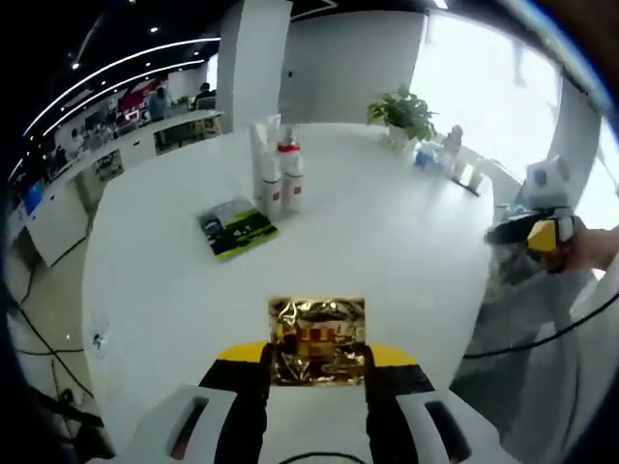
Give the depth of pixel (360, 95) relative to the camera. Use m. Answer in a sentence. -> Along the camera's viewing axis, pixel (360, 95) is 2.021 meters out.
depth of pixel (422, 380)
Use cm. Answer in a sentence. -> Pixel (422, 380) has a depth from the camera of 6.5 centimeters.
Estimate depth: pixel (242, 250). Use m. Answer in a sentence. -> In this image, the depth of pixel (242, 250) is roughly 0.311 meters.
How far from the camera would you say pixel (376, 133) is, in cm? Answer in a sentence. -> The camera sees pixel (376, 133) at a depth of 118.4 centimeters.
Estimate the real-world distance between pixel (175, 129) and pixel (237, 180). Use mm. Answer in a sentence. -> The distance separating pixel (175, 129) and pixel (237, 180) is roughly 2824 millimeters.
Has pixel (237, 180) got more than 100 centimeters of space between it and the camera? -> no
